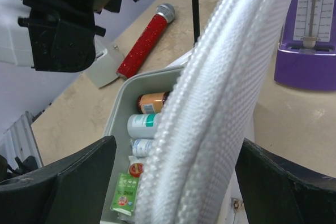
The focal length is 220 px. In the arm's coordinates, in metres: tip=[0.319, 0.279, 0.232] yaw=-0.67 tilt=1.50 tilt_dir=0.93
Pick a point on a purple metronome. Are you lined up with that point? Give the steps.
Purple metronome: at (318, 41)
Spot straight below the gripper: (240, 206)
Offset right in the picture: about 0.148 m
Offset up in the picture: about 0.167 m
Picture right, in the arm's axes = (cos(yaw), sin(yaw)) = (cos(-0.67), sin(-0.67)) = (0.784, -0.621)
Picture up, in the arm's axes = (-sin(yaw), cos(yaw)) = (0.621, 0.784)
Move = offset right * picture right + offset up * picture up = 0.148 * (0.784, -0.621) + 0.167 * (0.621, 0.784) = (0.220, 0.039) m
Goal = tip + move = (0.319, 0.279) + (0.220, 0.039) = (0.539, 0.318) m
Distance to move = sqrt(0.220^2 + 0.039^2) = 0.223 m
Lined up (within 0.02 m)? 0.223 >= 0.02, so no
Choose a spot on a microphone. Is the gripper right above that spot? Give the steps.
Microphone: at (147, 38)
Spot straight below the gripper: (240, 206)
Offset right in the picture: about -0.147 m
Offset up in the picture: about 0.387 m
Picture right, in the arm's axes = (cos(yaw), sin(yaw)) = (cos(-0.67), sin(-0.67)) = (0.784, -0.621)
Picture up, in the arm's axes = (-sin(yaw), cos(yaw)) = (0.621, 0.784)
Move = offset right * picture right + offset up * picture up = -0.147 * (0.784, -0.621) + 0.387 * (0.621, 0.784) = (0.125, 0.395) m
Goal = tip + move = (0.319, 0.279) + (0.125, 0.395) = (0.444, 0.674) m
Distance to move = sqrt(0.125^2 + 0.395^2) = 0.414 m
Lined up (within 0.02 m)? 0.414 >= 0.02, so no
